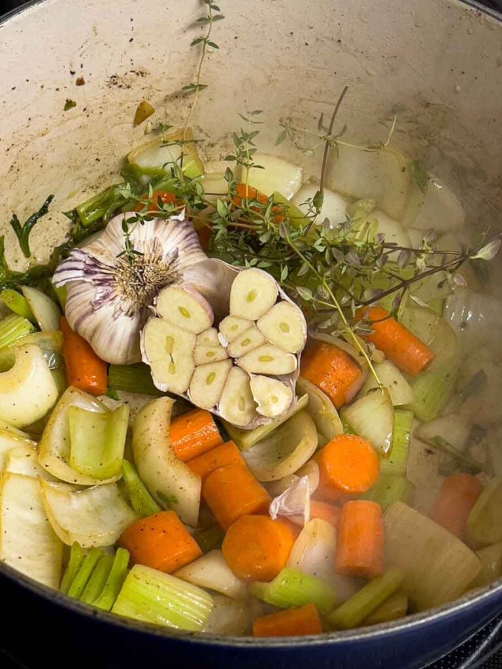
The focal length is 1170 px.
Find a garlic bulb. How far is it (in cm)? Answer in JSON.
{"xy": [123, 281], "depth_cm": 41.2}
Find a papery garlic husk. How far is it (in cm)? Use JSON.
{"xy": [237, 377], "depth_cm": 40.0}
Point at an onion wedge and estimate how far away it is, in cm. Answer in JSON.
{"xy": [165, 460], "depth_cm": 39.3}
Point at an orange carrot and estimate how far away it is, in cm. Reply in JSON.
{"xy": [160, 542], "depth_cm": 37.8}
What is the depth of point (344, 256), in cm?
39.3
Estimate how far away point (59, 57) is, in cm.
41.9
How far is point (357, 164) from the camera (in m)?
0.462
